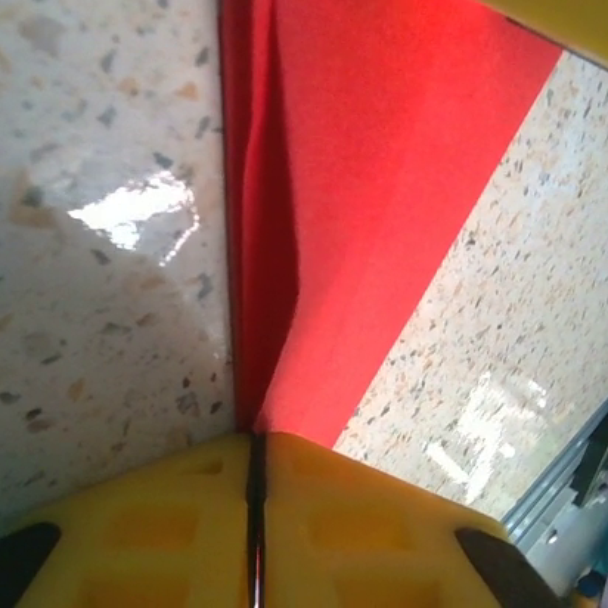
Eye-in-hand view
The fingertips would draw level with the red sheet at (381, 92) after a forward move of 1cm.
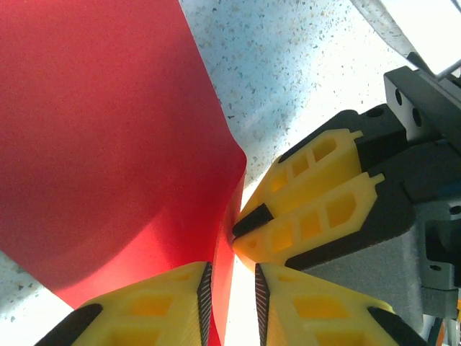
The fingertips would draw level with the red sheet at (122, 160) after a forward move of 3cm.
